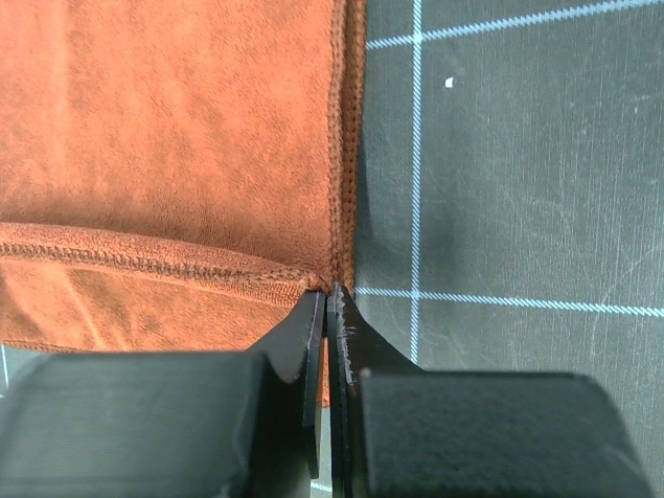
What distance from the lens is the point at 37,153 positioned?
245 mm

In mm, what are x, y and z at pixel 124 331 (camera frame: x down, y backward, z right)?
(48, -240, -122)

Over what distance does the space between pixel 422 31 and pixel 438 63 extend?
15mm

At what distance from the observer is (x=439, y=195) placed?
0.173m

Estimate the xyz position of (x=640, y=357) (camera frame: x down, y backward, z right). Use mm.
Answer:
(41, -152, 116)

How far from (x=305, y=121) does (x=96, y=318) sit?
0.579ft

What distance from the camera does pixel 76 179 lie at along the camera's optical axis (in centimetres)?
23.7

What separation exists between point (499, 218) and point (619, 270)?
0.154 ft

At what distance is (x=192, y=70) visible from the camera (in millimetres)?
201

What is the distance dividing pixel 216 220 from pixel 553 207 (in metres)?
0.150

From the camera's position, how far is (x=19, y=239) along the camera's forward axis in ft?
0.614

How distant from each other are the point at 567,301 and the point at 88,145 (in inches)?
10.03

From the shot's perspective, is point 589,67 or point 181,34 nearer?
point 589,67

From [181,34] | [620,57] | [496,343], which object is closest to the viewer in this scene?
[620,57]

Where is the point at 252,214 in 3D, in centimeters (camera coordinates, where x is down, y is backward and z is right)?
(-1.6, -19.6, -3.8)

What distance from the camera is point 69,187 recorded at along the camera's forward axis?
240 mm

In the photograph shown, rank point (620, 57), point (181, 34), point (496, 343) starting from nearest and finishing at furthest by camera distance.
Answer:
point (620, 57), point (496, 343), point (181, 34)

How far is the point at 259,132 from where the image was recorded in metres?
0.192

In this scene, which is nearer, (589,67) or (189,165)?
(589,67)

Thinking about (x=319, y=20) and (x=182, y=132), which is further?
(x=182, y=132)

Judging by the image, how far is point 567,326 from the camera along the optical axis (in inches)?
6.31

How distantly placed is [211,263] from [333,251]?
0.169ft

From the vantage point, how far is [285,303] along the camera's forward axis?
163 mm
